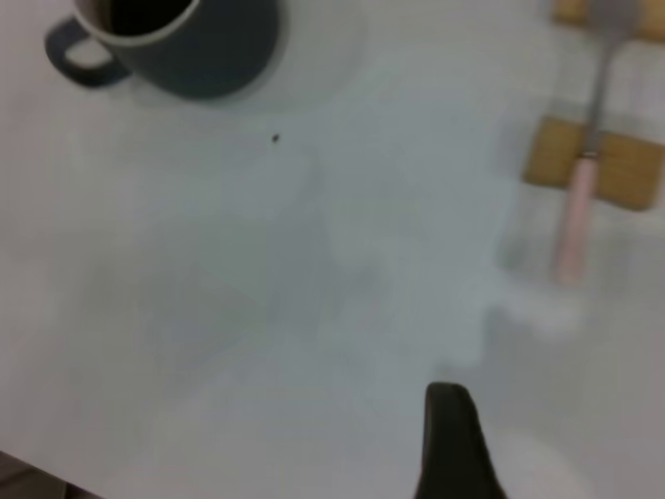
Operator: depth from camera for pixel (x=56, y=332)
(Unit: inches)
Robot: 15.7
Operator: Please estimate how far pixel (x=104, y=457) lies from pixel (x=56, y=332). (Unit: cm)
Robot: 8.3
